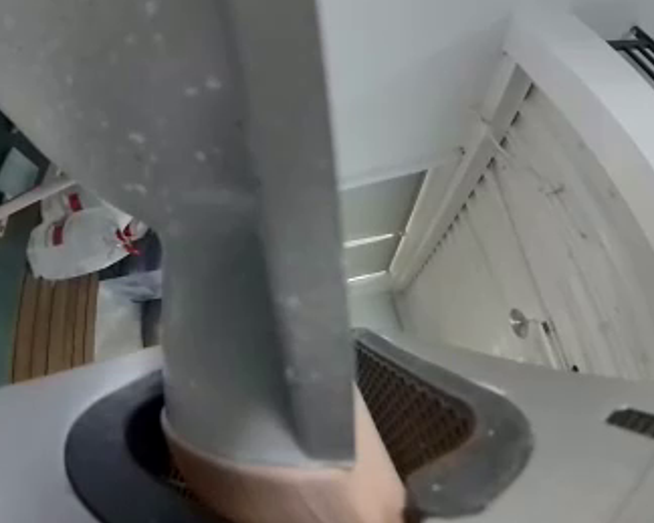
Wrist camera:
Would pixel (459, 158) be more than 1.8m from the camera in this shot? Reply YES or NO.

YES

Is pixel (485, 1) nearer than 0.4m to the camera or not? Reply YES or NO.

NO

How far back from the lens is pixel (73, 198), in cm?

97.2

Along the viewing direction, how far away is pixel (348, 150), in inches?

73.5

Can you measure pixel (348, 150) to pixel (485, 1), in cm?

116.4

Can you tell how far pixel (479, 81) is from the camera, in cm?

159.0

